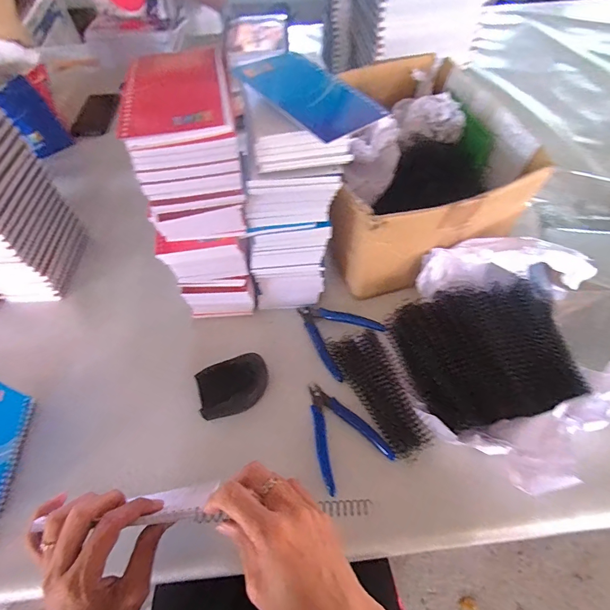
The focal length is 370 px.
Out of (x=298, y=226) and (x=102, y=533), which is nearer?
(x=102, y=533)

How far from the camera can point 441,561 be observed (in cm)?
100.5

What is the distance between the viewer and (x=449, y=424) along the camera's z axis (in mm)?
407

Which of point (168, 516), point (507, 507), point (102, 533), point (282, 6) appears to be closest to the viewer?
point (102, 533)

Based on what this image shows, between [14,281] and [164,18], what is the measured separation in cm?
66.8

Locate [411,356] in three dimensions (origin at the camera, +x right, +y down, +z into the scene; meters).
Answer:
(0.128, 0.061, 0.448)

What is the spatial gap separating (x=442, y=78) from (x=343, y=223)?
32.1cm

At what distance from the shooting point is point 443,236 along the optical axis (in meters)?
0.455

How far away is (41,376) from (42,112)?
47.9 cm

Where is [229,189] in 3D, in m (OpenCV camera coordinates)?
(-0.066, -0.101, 0.327)

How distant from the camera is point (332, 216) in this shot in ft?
1.488

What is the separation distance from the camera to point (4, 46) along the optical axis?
0.679 m

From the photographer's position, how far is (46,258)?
0.504 metres

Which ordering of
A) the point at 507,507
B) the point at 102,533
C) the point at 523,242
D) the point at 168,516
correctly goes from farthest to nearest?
the point at 523,242
the point at 507,507
the point at 168,516
the point at 102,533

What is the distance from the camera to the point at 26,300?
1.731 ft

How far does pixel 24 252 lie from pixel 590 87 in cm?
103.1

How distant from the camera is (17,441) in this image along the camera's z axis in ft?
1.366

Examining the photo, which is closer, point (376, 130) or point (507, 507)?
point (507, 507)

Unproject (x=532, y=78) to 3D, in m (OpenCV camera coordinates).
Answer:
(0.463, -0.460, 0.760)

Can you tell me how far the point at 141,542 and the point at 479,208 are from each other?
18.12 inches

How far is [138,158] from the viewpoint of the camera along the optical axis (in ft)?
0.922

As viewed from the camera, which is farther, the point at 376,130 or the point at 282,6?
the point at 282,6

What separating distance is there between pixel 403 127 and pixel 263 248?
11.60 inches
